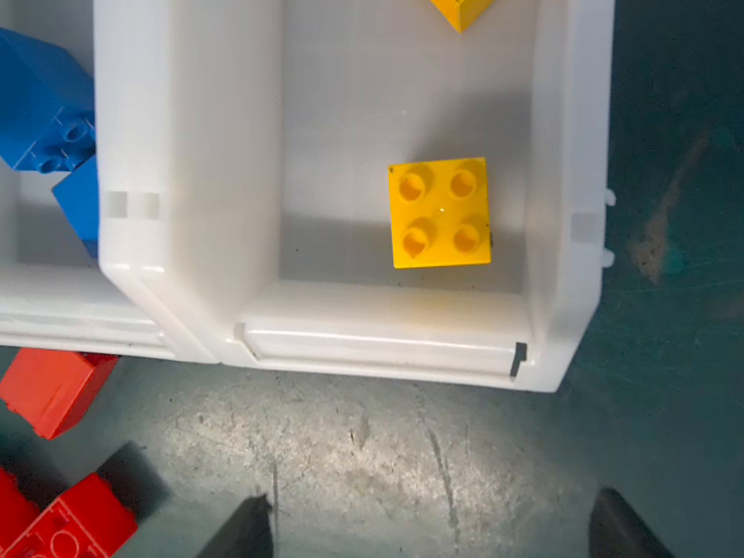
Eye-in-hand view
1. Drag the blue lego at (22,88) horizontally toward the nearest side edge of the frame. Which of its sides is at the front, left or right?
left
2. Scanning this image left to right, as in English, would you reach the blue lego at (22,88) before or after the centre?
before
